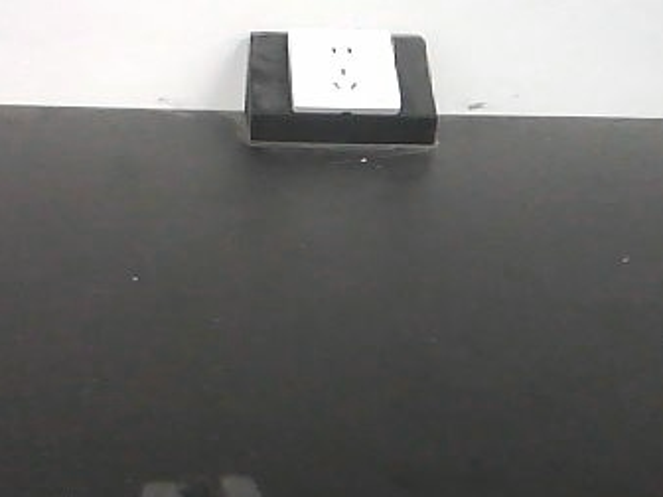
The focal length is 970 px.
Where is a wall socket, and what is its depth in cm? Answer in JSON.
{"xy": [344, 70], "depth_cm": 78.2}
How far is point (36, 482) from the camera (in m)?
0.374
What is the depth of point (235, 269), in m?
0.552
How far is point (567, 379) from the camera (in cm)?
45.4
